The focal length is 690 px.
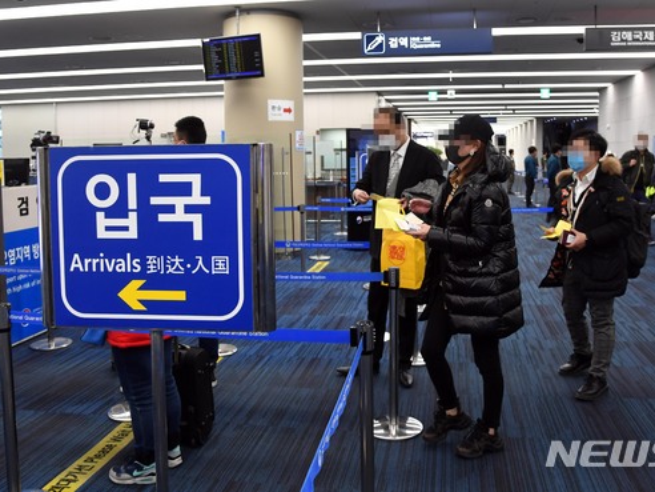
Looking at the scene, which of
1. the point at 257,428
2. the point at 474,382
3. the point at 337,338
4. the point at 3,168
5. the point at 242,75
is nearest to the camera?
the point at 337,338

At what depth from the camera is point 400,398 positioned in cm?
404

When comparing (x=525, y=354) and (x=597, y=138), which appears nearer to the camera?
(x=597, y=138)

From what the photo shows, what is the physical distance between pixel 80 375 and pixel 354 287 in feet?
12.2

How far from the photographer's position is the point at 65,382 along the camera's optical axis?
174 inches

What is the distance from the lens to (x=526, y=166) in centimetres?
1721

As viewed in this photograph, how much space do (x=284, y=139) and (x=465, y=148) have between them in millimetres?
6887

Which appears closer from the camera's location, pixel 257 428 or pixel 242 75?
pixel 257 428

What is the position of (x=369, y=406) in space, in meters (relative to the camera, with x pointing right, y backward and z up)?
(0.12, -2.00, -0.46)

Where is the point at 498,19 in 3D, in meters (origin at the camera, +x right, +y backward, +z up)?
(2.62, -10.63, 3.47)

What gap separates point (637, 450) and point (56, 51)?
1297cm

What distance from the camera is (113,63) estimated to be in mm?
14994

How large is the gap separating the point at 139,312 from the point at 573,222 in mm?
3029

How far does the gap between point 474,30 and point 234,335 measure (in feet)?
27.5

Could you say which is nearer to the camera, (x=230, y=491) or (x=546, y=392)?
(x=230, y=491)

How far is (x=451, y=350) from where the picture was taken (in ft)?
16.6

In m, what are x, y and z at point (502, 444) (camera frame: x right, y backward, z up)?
(0.82, -3.27, -0.93)

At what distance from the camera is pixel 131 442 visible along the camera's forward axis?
3.44 meters

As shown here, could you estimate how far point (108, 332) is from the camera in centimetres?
307

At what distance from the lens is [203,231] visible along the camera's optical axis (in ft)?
4.99

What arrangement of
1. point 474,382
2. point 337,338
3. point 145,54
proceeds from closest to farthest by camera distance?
point 337,338 → point 474,382 → point 145,54

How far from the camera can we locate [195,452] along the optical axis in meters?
3.29

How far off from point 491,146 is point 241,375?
2307 mm
